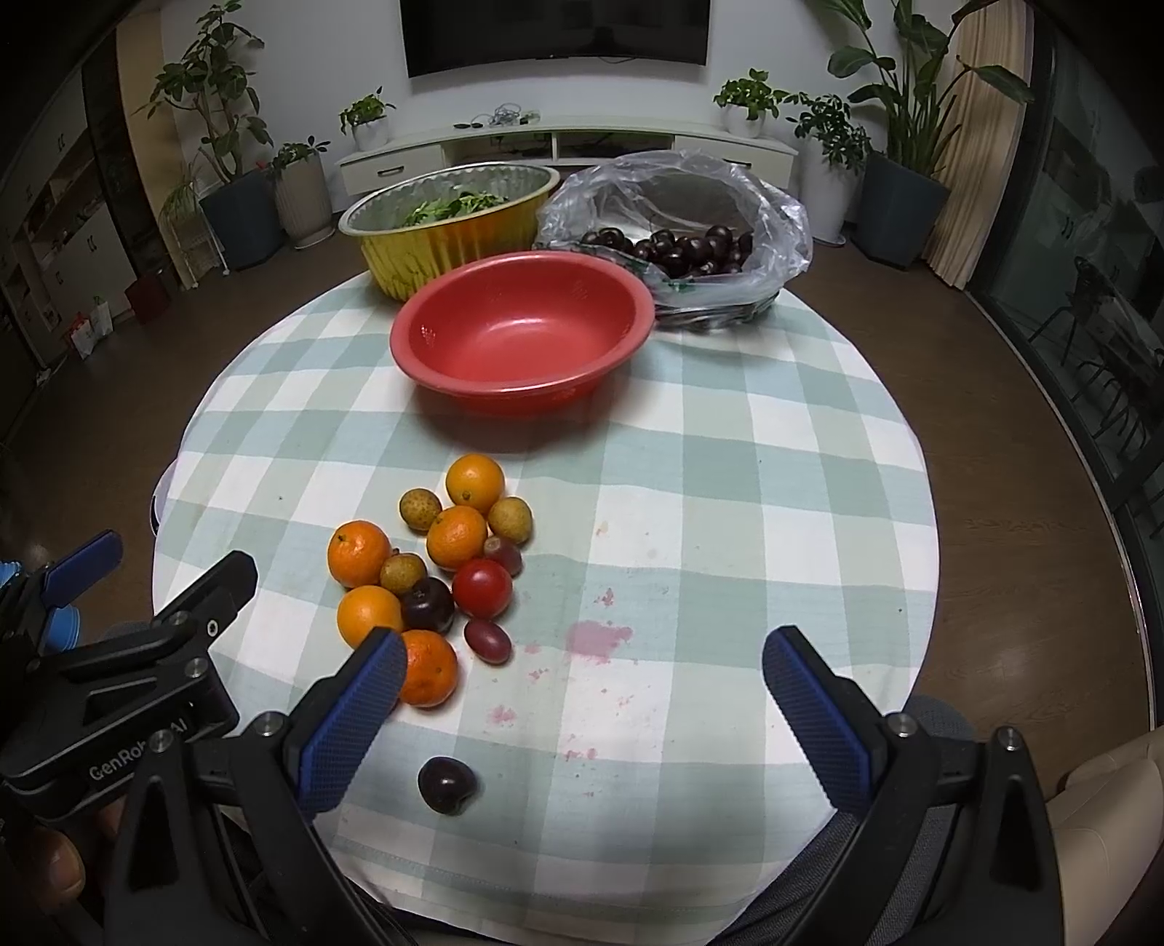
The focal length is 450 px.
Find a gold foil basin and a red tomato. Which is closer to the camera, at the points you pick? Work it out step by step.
Gold foil basin: pixel (452, 226), depth ≈ 33.2 cm
Red tomato: pixel (482, 588), depth ≈ 22.1 cm
Comparison: 22.1 < 33.2
Closer: red tomato
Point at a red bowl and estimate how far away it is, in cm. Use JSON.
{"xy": [521, 328], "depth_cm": 37.7}
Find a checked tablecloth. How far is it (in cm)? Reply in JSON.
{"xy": [728, 510], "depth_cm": 27.5}
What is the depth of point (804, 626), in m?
0.230
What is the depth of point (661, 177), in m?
0.357
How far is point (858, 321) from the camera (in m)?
1.274
